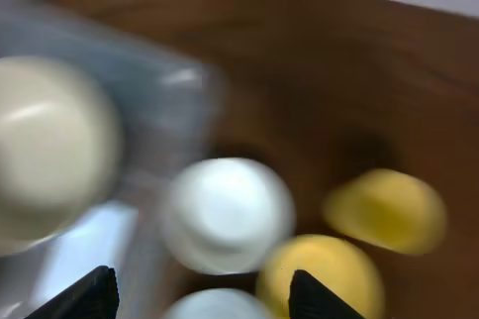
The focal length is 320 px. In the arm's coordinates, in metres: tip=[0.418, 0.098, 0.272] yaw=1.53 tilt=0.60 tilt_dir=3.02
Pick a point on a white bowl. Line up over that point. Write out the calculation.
White bowl: pixel (226, 214)
Spot straight below the gripper: (185, 248)
Error right in the picture ~ 0.046 m
Error up in the picture ~ 0.039 m
Picture right, in the arm's axes = (cos(yaw), sin(yaw)) = (cos(1.53), sin(1.53)) = (0.041, 0.999)
Picture up, in the arm's axes = (-sin(yaw), cos(yaw)) = (-0.999, 0.041)
Move = error right * picture right + error up * picture up = 0.046 * (0.041, 0.999) + 0.039 * (-0.999, 0.041) = (-0.037, 0.048) m
New position = tip + move = (0.418, 0.098) + (-0.037, 0.048) = (0.381, 0.146) m
Length of the move = sqrt((-0.037)**2 + 0.048**2) = 0.061 m
Lined up already (within 0.02 m)? 0.061 >= 0.02, so no
